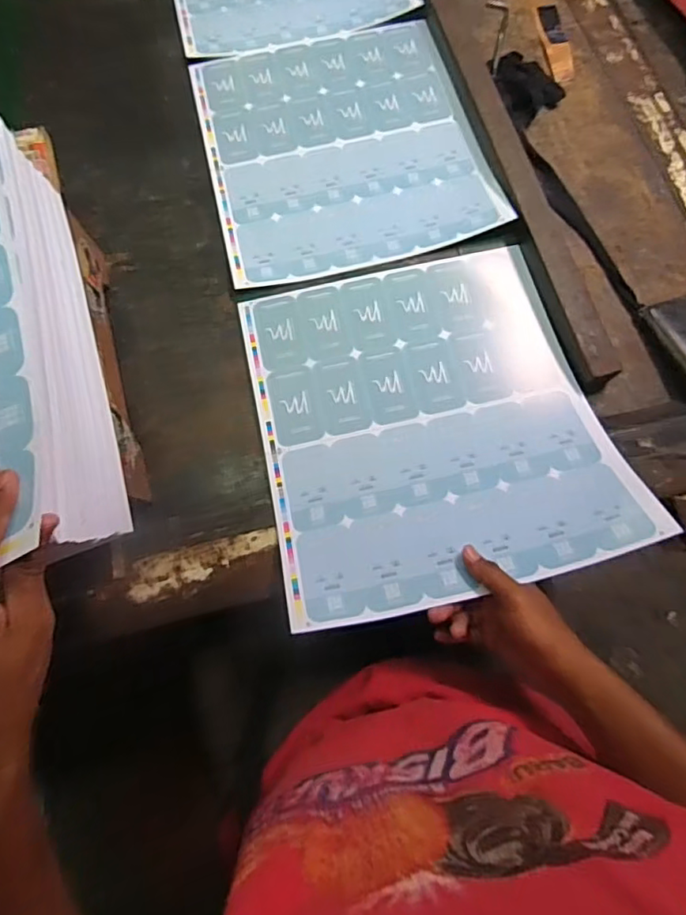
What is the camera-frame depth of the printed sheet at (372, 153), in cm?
76.7
